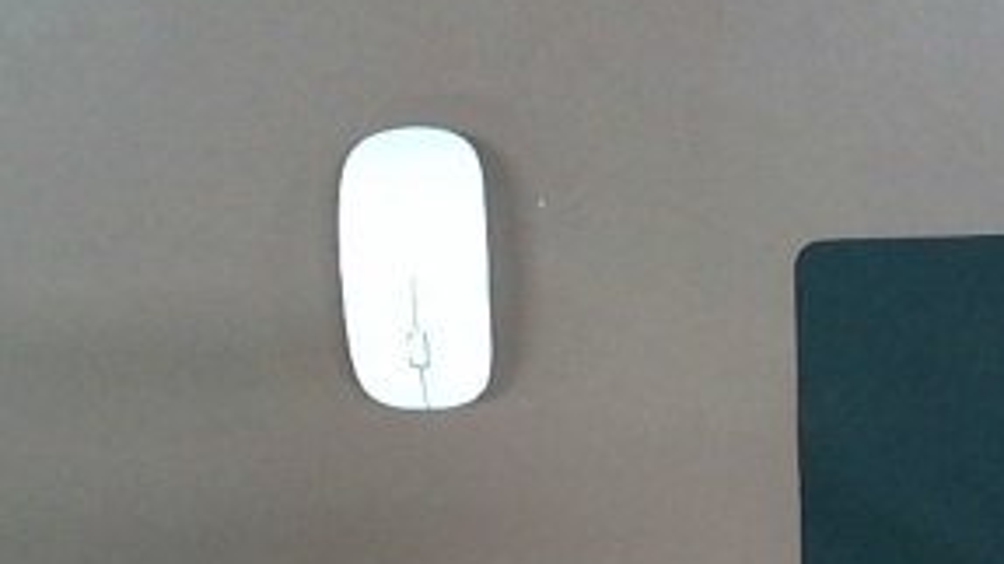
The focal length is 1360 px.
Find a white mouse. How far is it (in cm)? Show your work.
Position in the image: (414, 190)
Endpoints: (407, 127), (422, 407)
Size in the image = √((422 − 407)² + (407 − 127)²) = 280 px
Actual size ≈ 11.2 cm
Depth = focal length × actual size ÷ size in the image = 1360 × 11.2 ÷ 280 = 54.4 cm
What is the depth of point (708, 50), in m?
0.536
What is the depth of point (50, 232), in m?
0.549
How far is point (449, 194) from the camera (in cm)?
53.3
